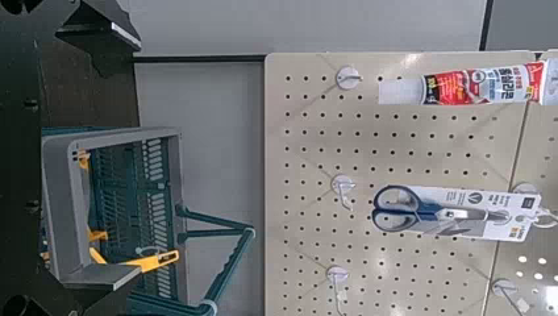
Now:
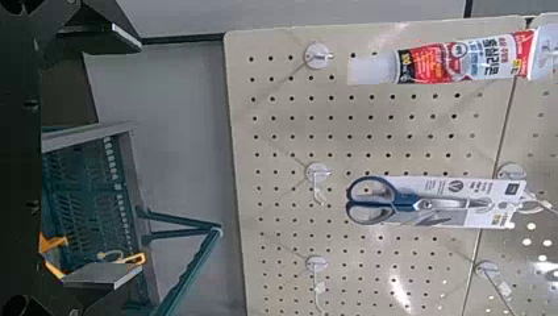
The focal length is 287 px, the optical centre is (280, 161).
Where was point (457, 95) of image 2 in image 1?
[473, 118]
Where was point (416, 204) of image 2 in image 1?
[438, 213]
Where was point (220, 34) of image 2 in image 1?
[262, 56]
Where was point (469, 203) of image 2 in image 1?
[487, 215]
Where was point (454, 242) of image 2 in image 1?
[471, 258]
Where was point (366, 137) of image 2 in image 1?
[390, 153]
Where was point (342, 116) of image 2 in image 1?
[368, 133]
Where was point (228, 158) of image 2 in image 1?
[257, 168]
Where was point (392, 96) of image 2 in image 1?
[415, 116]
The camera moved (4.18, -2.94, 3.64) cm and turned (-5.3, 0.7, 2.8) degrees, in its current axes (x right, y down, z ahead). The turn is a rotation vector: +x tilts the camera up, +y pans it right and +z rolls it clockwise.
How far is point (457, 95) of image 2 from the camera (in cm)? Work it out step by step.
Match in image 1: (473, 118)
Lens distortion: small
With the camera's turn undone = (473, 118) rotated by (5.3, -0.7, -2.8) degrees = (469, 81)
Disparity in y = 81 - 95 = -14 px
Pixels from centre = 81 - 161 = -80 px
Depth = (focal length * move down - pixels from centre * move ahead) / disparity = (287 * (-2.94) - (-80) * 3.64) / (-14) = (-843.78 - (-291.2)) / (-14) = -552.58 / (-14) = 39.5 cm
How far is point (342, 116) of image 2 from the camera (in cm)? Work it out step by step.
Match in image 1: (368, 133)
Lens distortion: small
With the camera's turn undone = (368, 133) rotated by (5.3, -0.7, -2.8) degrees = (363, 102)
Disparity in x = 363 - 342 = 21 px
Pixels from centre = 363 - 280 = 83 px
Depth = (focal length * move right - pixels from centre * move ahead) / disparity = (287 * 4.18 - 83 * 3.64) / 21 = (1199.66 - 302.12) / 21 = 897.54 / 21 = 42.7 cm
